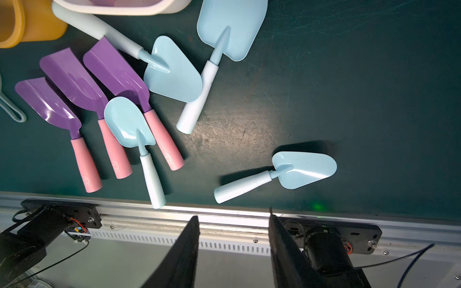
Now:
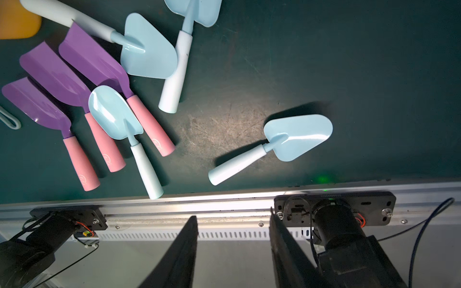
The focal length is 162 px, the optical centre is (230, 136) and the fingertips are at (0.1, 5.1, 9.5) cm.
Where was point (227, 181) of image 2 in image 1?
[230, 200]
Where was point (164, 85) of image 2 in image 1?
[185, 108]
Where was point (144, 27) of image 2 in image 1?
[173, 50]
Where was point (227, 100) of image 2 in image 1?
[241, 127]
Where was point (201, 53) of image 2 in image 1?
[223, 81]
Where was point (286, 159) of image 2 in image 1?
[289, 187]
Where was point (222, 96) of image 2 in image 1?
[237, 123]
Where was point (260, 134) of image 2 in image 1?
[267, 161]
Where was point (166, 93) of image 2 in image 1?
[185, 115]
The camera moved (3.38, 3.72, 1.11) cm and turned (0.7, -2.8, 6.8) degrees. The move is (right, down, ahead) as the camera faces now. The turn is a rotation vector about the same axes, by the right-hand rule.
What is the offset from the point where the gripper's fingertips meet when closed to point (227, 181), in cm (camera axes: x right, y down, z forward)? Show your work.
Same point in image 1: (230, 200)
Lens distortion: small, but non-square pixels can throw off triangulation
Depth by eye ≈ 30.9 cm
Right of the camera ≈ -0.5 cm
Down from the camera ≈ 8.1 cm
From the fingertips = (right, down, depth) − fingertips = (-0.5, 8.1, 30.9) − (0.1, 5.1, 9.5) = (-0.6, 3.0, 21.4) cm
Between the fingers? no
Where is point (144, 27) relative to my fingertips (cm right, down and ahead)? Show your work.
Same point in image 1: (173, 50)
Lens distortion: small
Without the rotation = (173, 50) rotated by (-0.7, 2.8, -6.8) degrees = (173, 61)
Shift in y = 61 − 27 = 34 px
Pixels from centre = 61 − 136 = -75 px
Depth = (focal length × move down − pixels from centre × move ahead) ÷ shift = (162 × 3.72 − (-75) × 1.11) ÷ 34 = (602.64 − (-83.25)) ÷ 34 = 685.89 ÷ 34 = 20.2 cm
Right of the camera ≈ -10.8 cm
Down from the camera ≈ -12.7 cm
From the fingertips = (right, down, depth) − fingertips = (-10.8, -12.7, 20.2) − (0.1, 5.1, 9.5) = (-10.9, -17.8, 10.7) cm
Between the fingers? no
